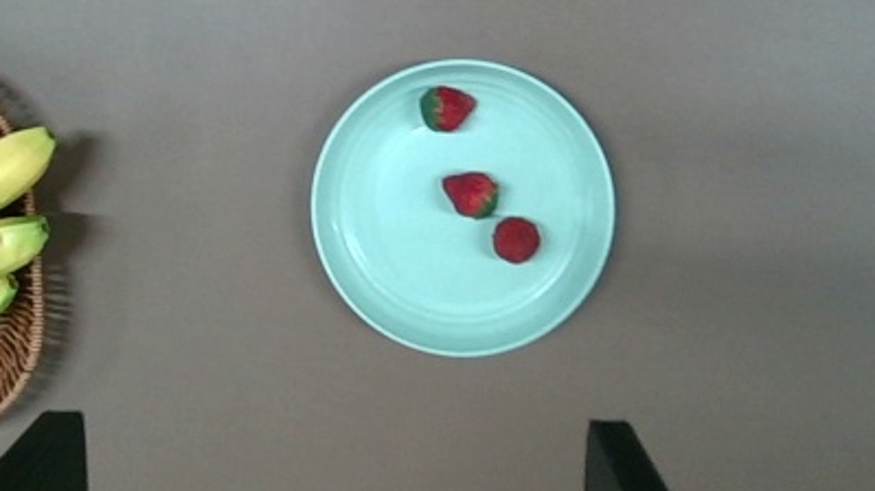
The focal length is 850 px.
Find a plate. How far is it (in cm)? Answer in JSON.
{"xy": [380, 253], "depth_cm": 58.9}
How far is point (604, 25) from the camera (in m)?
0.56
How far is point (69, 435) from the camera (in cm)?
14.2
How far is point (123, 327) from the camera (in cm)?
62.1
